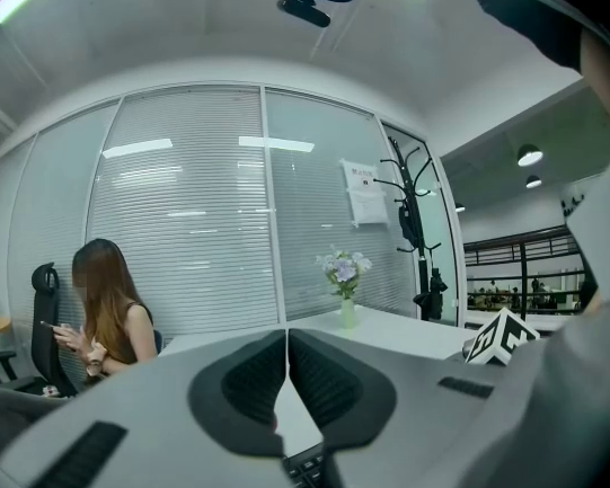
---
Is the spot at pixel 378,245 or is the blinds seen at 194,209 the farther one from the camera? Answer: The spot at pixel 378,245 is farther.
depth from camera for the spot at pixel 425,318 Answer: I'd say 816mm.
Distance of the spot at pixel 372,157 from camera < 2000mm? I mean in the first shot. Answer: Yes
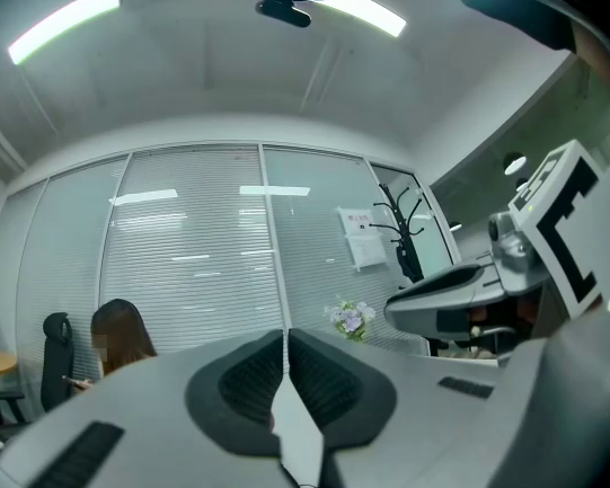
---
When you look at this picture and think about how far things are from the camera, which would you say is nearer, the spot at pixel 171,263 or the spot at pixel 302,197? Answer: The spot at pixel 171,263 is closest.
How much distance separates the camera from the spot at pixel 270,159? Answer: Close to 1197mm.
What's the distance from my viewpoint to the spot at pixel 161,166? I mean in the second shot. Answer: Maybe 884mm.
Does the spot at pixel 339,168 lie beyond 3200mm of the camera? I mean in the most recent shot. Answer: No
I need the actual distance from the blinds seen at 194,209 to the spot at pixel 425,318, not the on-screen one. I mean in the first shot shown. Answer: About 1355mm.
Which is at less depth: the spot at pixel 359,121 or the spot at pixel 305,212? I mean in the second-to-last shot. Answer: That would be the spot at pixel 305,212.
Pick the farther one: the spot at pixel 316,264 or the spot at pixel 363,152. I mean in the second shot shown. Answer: the spot at pixel 363,152
